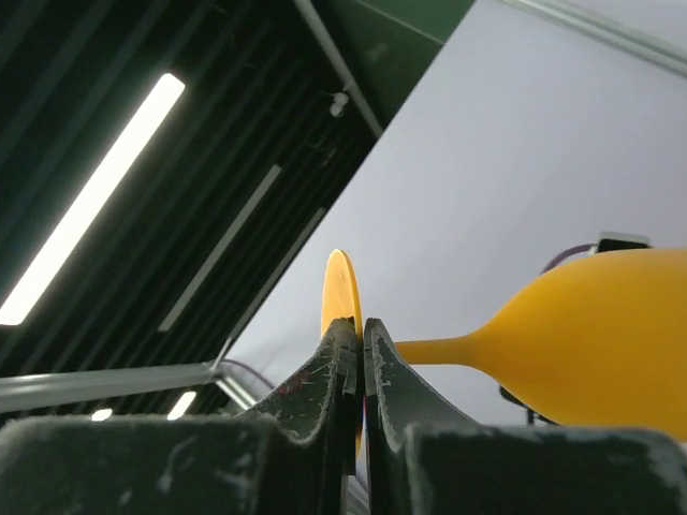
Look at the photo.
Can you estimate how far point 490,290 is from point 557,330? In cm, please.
73.4 cm

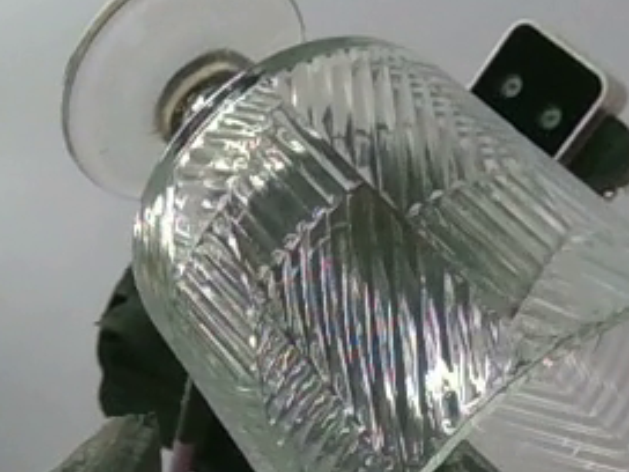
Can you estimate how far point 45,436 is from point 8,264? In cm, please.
13.4 cm

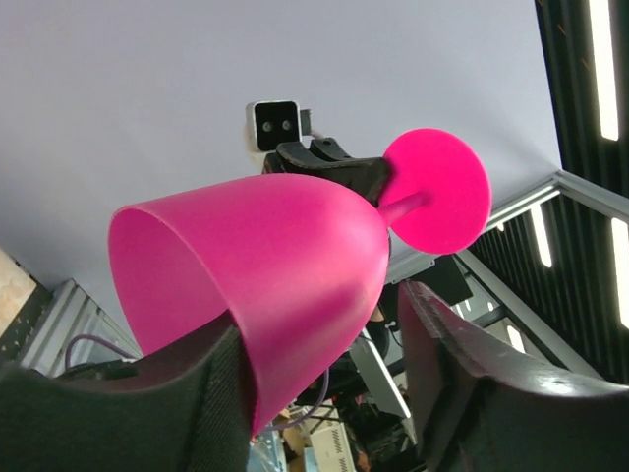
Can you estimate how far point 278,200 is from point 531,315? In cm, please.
424.0 cm

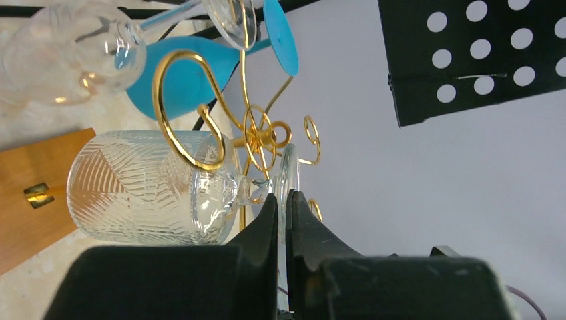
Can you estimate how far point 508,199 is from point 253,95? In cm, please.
76.3 cm

